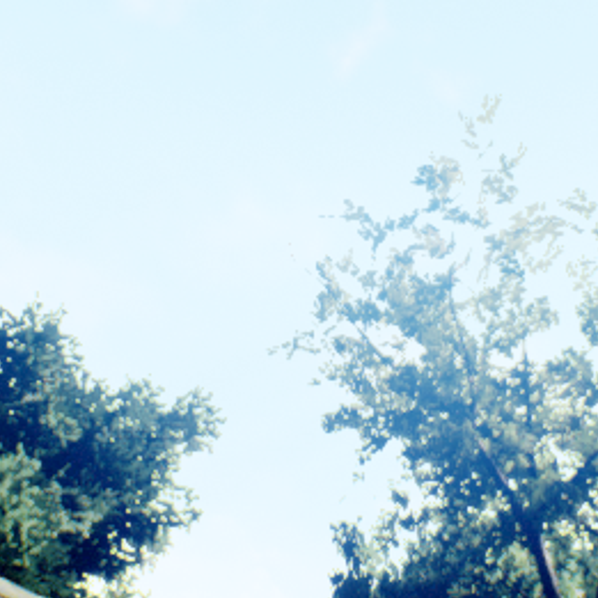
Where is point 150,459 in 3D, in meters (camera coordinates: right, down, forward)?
(-9.47, 10.29, 50.83)

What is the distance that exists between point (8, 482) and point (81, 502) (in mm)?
6153

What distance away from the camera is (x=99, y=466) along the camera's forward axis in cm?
4876

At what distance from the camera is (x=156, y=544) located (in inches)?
1853

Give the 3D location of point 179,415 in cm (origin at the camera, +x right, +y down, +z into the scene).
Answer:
(-752, 744, 5027)

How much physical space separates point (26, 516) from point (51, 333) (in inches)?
581

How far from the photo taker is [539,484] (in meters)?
20.6

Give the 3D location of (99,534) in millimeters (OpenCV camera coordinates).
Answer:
(-11459, 13681, 46474)

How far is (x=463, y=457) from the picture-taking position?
24254 mm

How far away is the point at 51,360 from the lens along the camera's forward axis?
47.5 metres

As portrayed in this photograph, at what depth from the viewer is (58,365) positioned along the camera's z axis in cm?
4838

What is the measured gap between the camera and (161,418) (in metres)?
50.8

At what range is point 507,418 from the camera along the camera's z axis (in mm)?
18813

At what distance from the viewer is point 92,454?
4776cm
